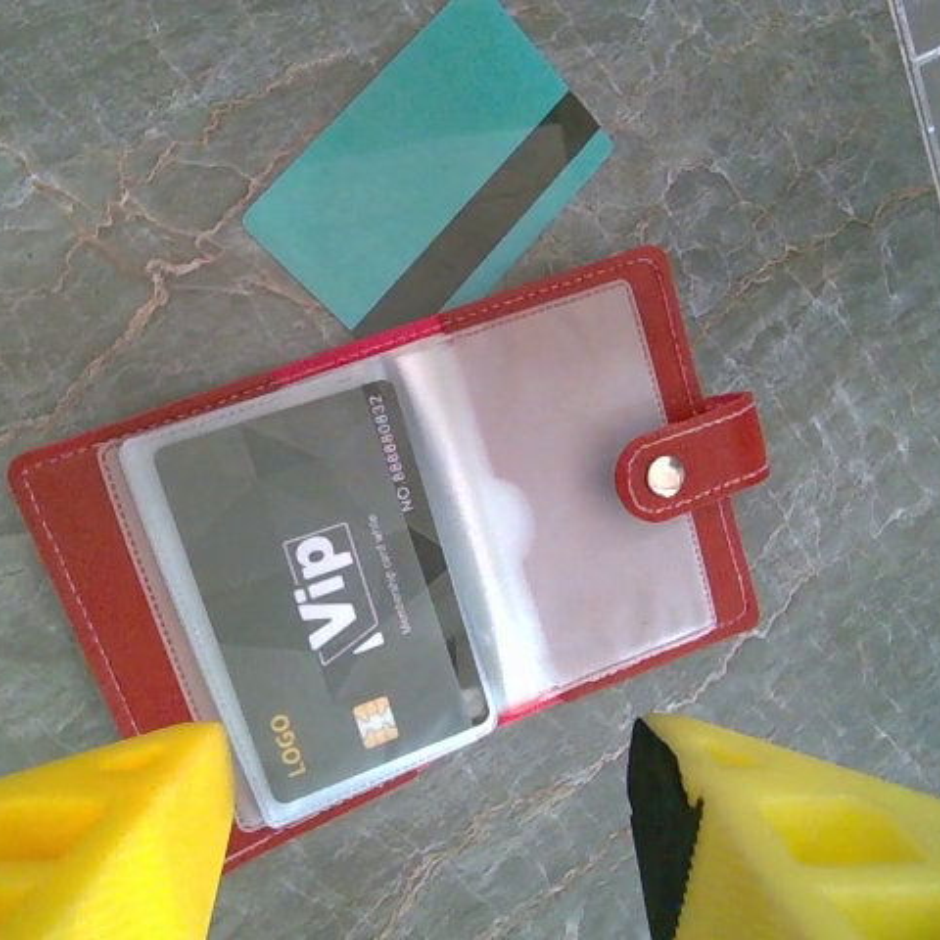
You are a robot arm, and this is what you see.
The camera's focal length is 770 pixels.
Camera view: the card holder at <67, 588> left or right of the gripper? Left
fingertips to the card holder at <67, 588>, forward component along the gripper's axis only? About 2.5 inches
